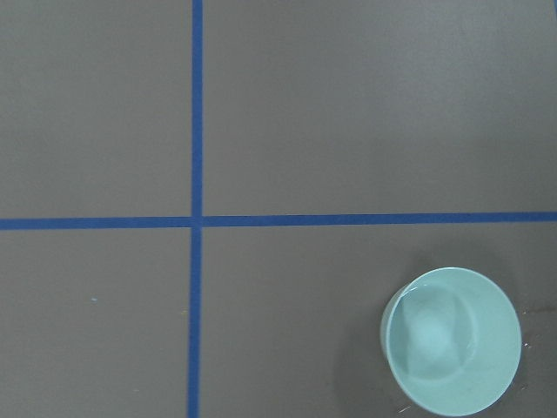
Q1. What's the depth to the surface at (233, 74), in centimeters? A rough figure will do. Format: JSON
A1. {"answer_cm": 40}

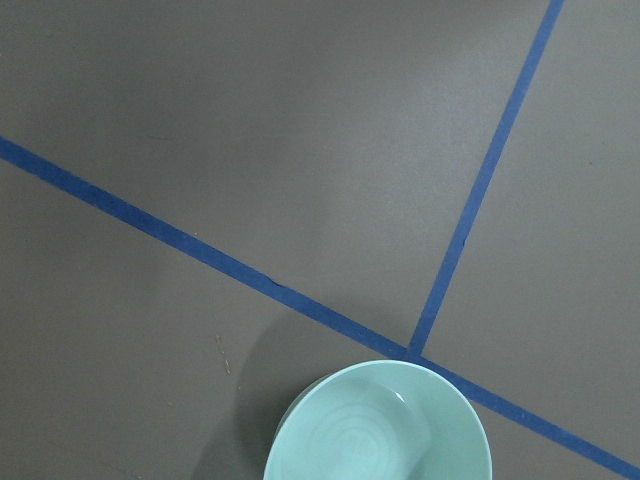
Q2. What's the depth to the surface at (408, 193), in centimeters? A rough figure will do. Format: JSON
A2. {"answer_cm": 29}

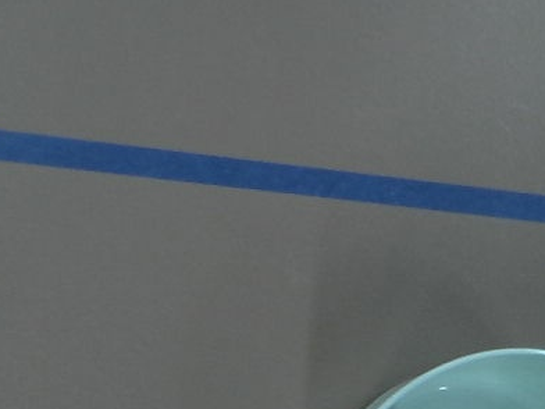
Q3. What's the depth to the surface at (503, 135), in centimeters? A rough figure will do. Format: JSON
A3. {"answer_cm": 23}

